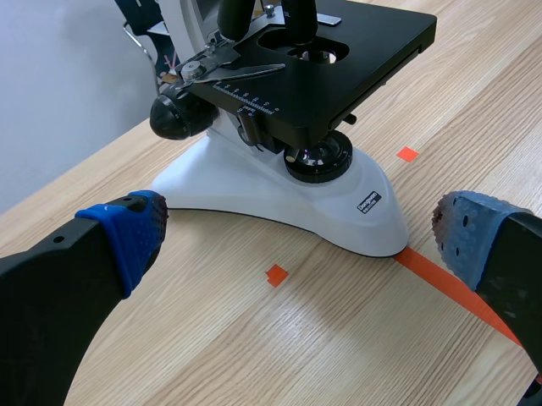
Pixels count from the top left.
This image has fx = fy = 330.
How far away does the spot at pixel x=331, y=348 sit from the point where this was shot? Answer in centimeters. 28 cm
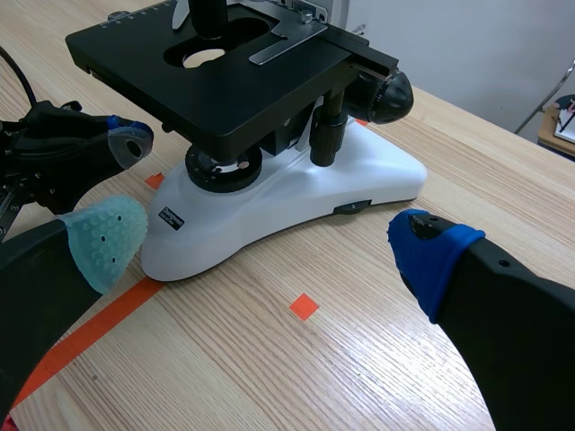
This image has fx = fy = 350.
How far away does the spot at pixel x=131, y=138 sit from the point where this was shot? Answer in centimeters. 23 cm
